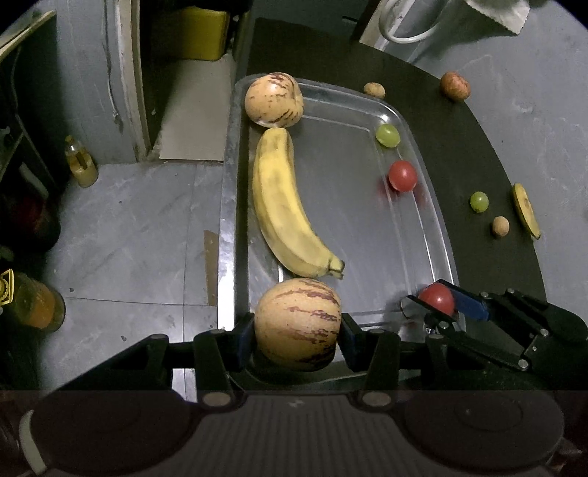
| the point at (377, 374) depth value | 0.073 meters |
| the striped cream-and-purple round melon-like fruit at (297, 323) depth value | 0.126 meters |
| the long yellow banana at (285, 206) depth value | 0.173 meters |
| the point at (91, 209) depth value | 0.855 meters |
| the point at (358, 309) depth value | 0.200 meters |
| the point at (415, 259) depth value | 0.233 meters |
